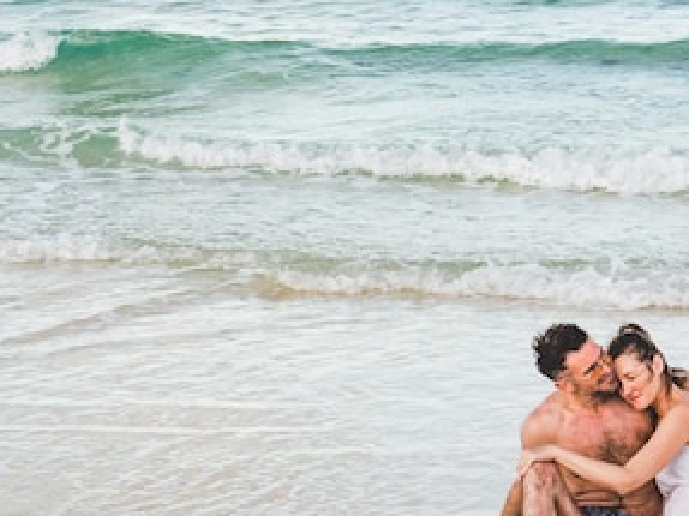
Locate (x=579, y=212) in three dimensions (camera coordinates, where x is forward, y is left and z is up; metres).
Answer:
(11.26, -1.49, 0.29)

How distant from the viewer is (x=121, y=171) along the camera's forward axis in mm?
12588

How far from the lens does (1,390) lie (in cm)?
824

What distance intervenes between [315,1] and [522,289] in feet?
29.1

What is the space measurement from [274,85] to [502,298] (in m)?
5.65

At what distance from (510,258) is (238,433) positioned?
3.03 meters

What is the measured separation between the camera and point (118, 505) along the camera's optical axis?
22.9ft

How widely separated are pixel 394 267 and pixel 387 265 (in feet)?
0.21

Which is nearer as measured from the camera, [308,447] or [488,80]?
[308,447]

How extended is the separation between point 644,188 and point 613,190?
0.20m

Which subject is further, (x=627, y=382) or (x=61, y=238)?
(x=61, y=238)

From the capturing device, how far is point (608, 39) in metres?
15.8

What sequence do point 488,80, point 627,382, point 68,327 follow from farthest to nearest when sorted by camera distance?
point 488,80 > point 68,327 > point 627,382

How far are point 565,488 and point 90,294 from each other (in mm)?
4259

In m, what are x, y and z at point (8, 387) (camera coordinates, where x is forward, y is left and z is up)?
(8.27, 1.56, -0.60)

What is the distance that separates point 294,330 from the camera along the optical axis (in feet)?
29.8

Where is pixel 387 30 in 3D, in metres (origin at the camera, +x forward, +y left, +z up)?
(16.52, -0.40, 2.11)

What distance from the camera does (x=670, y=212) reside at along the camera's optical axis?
11.2 m

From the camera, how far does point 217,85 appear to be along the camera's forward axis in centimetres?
1492

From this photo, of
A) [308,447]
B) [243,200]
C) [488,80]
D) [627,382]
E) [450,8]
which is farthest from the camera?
[450,8]

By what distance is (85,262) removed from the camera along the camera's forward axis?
10.4 metres

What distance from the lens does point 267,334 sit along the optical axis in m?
9.02

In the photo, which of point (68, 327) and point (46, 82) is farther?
point (46, 82)
